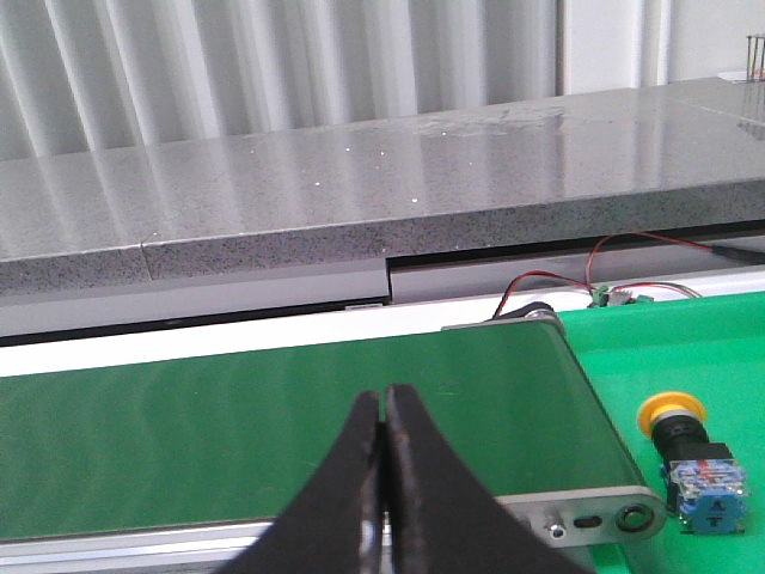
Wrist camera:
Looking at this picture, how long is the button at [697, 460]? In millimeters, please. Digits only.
82
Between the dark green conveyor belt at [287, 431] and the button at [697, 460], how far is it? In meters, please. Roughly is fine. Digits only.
0.22
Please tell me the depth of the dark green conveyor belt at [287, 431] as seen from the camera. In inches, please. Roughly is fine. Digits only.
13
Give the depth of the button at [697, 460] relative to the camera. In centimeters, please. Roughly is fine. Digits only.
32
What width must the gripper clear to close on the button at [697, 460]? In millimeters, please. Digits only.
37
